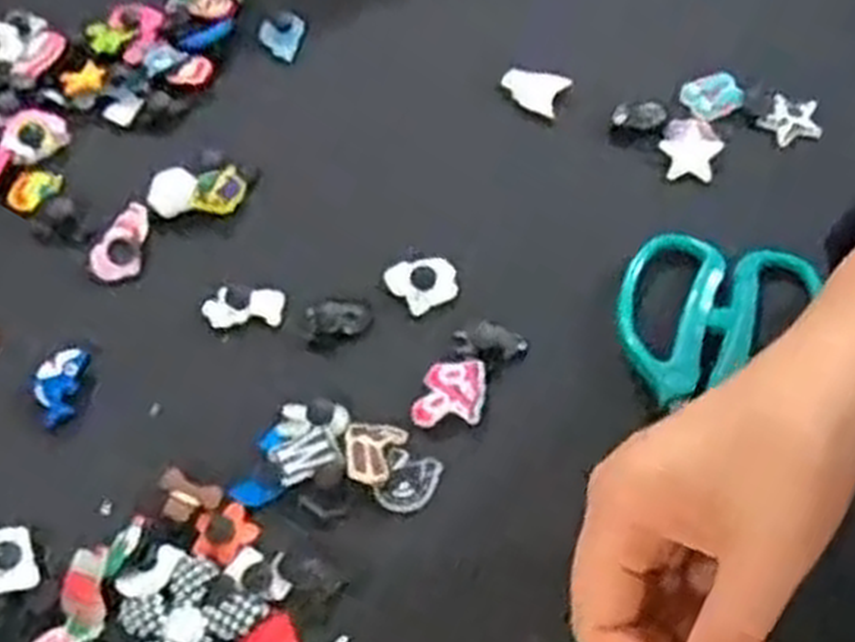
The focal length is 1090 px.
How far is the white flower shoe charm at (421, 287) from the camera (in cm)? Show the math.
Opposite edges: (383, 286), (459, 286)
Real size ~ 3.3 cm
Size in the image = 459 - 383 = 76 px
Depth = focal length * real size / size in the image = 1090 * 3.3 / 76 = 47.3 cm
